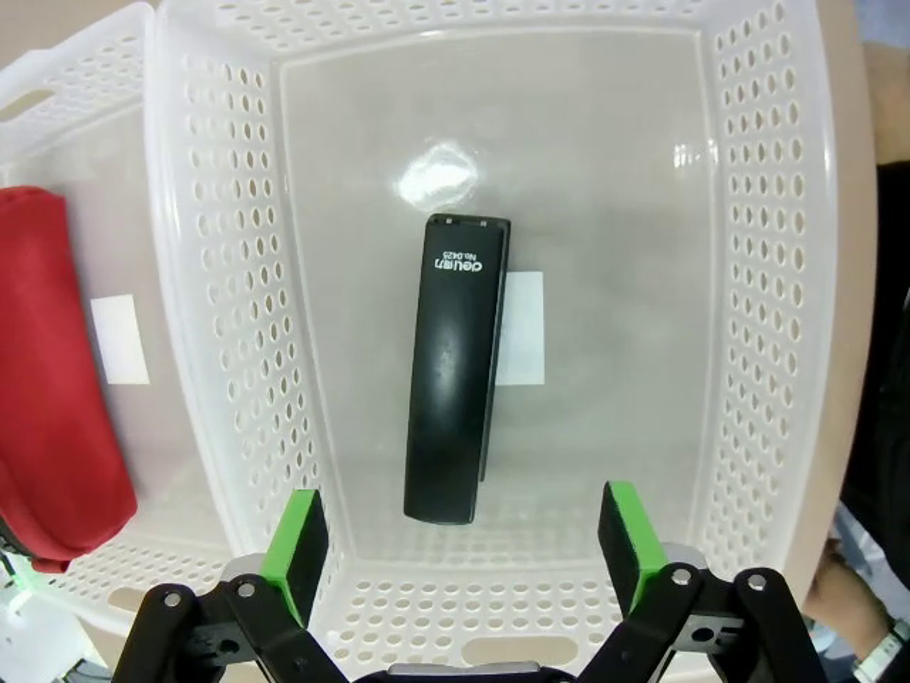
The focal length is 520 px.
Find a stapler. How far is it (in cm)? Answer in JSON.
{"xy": [455, 367], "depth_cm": 18.2}
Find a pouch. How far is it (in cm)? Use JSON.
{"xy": [51, 384], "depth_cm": 21.3}
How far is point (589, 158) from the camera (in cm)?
19.5
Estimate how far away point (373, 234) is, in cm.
21.5
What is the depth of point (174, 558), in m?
0.272
